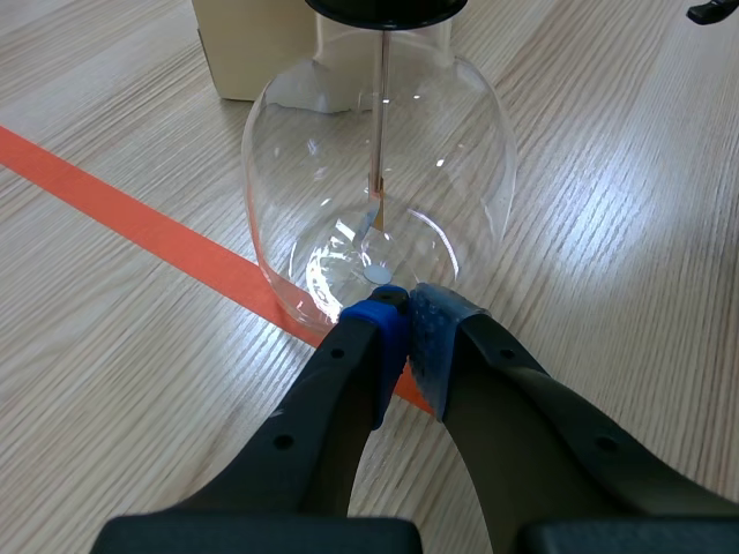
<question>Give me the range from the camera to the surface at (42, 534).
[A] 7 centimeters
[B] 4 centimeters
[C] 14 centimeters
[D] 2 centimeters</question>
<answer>C</answer>
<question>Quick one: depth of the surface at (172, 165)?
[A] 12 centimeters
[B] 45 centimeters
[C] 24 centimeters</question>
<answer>C</answer>
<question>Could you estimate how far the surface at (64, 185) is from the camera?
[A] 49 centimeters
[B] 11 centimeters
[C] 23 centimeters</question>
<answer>C</answer>
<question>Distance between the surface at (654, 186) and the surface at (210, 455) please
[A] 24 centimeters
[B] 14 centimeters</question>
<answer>A</answer>
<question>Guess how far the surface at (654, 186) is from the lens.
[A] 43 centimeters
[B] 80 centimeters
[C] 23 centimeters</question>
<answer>C</answer>
